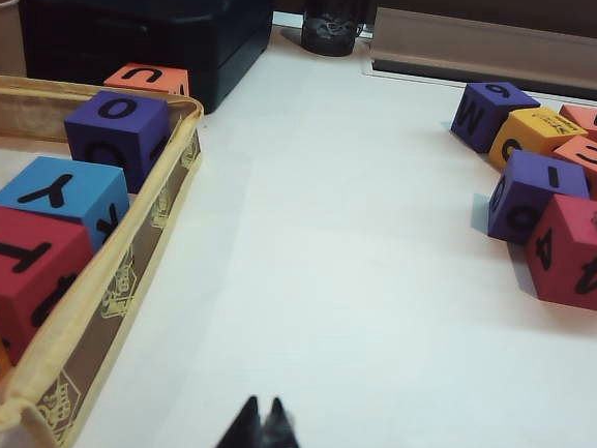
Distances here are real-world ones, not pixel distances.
line length the spot at pixel 474,260 to the spot at pixel 383,322: 96 millimeters
the spot at pixel 474,263 observed depth: 321 millimeters
deeper object, the spot at pixel 474,260 vs the spot at pixel 239,365: the spot at pixel 474,260
the spot at pixel 419,342 z distance from camera: 261 millimeters
